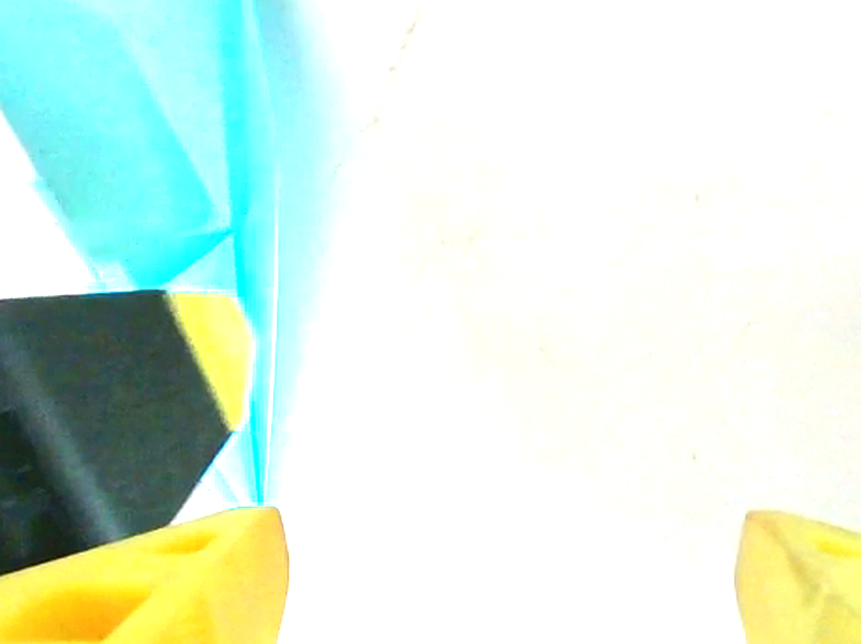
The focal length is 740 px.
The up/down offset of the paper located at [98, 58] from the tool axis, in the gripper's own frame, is 1.5 inches up.
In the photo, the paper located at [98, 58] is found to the left of the gripper.
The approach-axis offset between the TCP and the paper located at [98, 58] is 4.9 inches.
